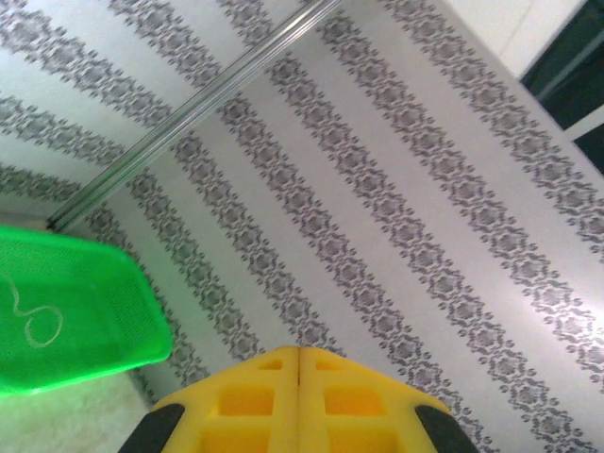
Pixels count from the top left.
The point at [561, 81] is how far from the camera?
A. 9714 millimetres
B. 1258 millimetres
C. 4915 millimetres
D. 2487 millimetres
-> D.
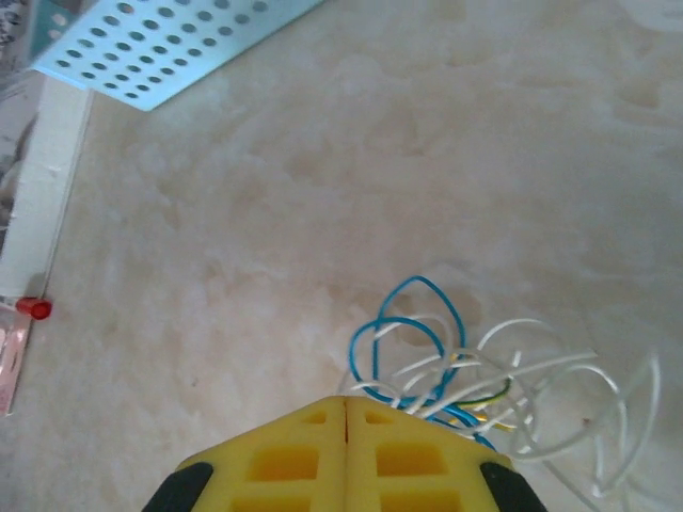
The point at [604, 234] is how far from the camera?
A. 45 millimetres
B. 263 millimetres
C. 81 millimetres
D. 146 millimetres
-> D.
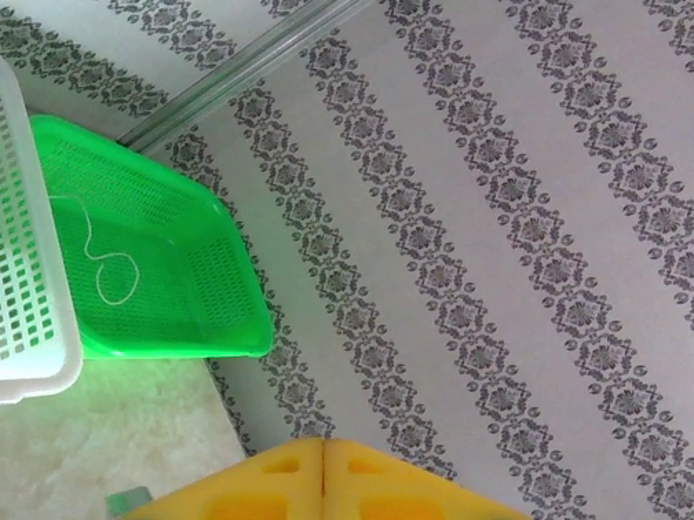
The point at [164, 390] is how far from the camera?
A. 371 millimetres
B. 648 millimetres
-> B.
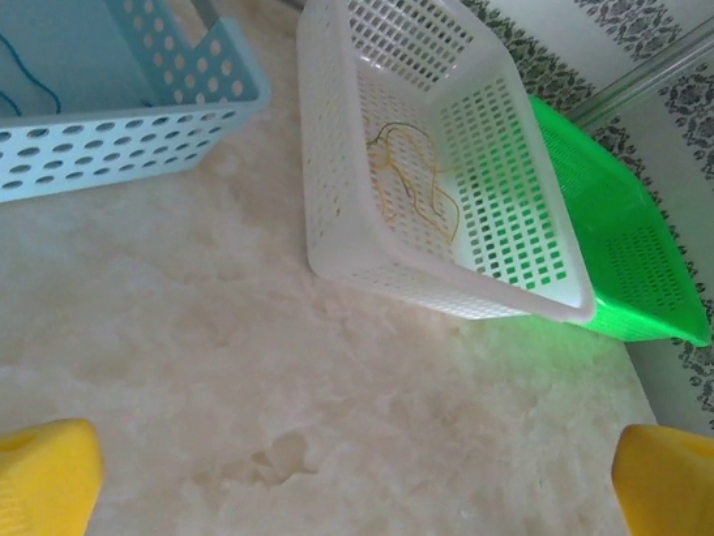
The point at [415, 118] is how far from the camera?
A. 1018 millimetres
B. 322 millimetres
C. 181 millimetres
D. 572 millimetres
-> D.
